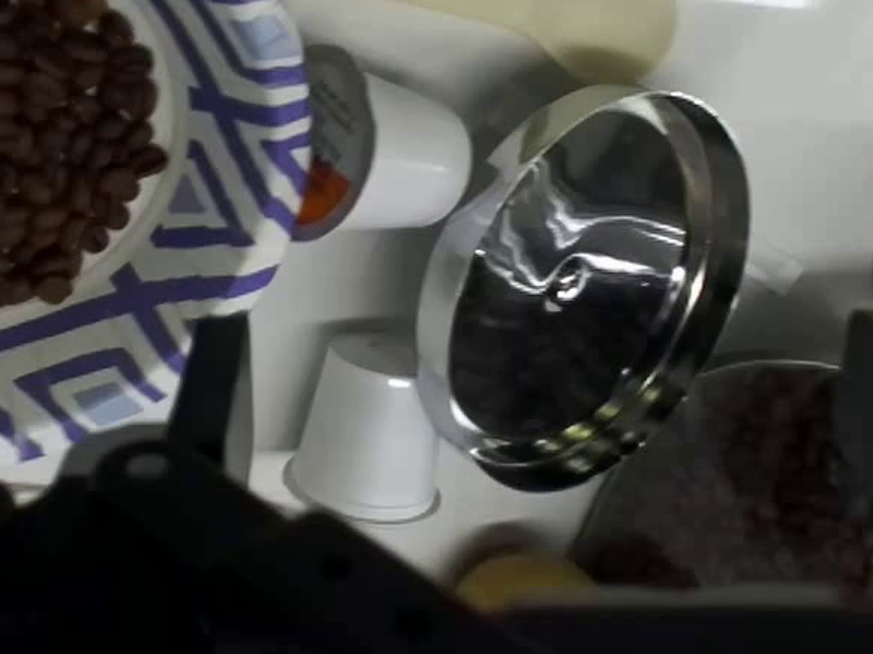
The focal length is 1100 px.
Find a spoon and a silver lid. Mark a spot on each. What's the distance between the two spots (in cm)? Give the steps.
Spoon: pixel (592, 3), depth ≈ 32.5 cm
Silver lid: pixel (584, 265), depth ≈ 35.5 cm
Difference in the image plane ≈ 7.9 cm
Depth difference = 35.5 - 32.5 = 3.0 cm
Distance = √(difference in the image plane² + depth difference²) = √(7.9² + 3.0²) = 8.5 cm
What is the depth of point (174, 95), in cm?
27.8
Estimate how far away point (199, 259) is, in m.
0.282
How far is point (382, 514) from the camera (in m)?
0.329
